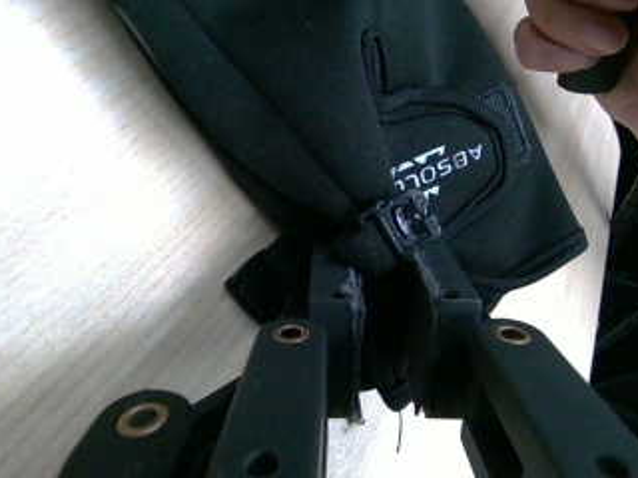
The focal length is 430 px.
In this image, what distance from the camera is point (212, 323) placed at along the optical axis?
3.68 inches

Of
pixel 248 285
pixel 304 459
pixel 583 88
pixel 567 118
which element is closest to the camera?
pixel 304 459

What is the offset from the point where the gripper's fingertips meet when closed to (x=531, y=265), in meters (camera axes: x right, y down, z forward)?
(0.050, 0.001, 0.015)

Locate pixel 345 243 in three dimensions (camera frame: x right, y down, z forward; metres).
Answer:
(0.005, 0.001, 0.086)

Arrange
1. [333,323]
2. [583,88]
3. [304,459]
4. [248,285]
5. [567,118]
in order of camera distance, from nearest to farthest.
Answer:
[304,459]
[333,323]
[248,285]
[583,88]
[567,118]

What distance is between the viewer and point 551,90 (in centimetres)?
23.4

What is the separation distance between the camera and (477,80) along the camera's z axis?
0.111 metres

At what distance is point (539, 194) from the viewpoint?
0.407 feet

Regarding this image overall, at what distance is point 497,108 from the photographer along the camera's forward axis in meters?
0.112

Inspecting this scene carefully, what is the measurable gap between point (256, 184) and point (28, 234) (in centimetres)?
4.1

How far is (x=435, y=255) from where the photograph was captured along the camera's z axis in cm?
8.7

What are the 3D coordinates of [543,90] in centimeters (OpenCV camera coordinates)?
(12.1, -8.0, 22.7)

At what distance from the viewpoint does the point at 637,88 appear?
0.169 metres

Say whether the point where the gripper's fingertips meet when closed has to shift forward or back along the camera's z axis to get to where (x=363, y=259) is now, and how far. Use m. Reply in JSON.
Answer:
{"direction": "back", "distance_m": 0.026}

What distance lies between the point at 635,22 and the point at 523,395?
0.165m

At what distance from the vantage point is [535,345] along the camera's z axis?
0.068 meters

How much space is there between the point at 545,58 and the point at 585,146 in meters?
0.098

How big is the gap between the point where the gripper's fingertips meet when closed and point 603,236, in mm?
181

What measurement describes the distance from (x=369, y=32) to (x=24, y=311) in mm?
86

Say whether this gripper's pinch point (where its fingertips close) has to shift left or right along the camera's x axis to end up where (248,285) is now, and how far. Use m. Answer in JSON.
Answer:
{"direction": "left", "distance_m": 0.030}

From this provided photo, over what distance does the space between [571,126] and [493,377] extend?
0.226 metres

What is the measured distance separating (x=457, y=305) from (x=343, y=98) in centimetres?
4.6

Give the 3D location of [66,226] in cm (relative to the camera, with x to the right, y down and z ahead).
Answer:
(-4.7, -0.2, 8.2)

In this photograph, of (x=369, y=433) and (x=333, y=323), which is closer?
(x=333, y=323)

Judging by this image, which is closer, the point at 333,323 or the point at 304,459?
the point at 304,459

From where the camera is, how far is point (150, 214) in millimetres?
92

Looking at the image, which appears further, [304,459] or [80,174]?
[80,174]
